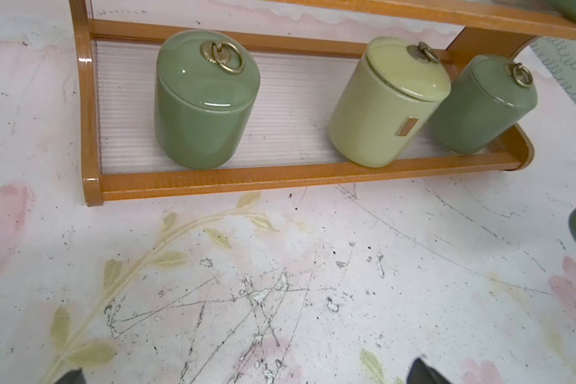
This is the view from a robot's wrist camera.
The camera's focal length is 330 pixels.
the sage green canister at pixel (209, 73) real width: 2.7 inches
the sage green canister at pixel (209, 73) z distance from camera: 8.7 inches
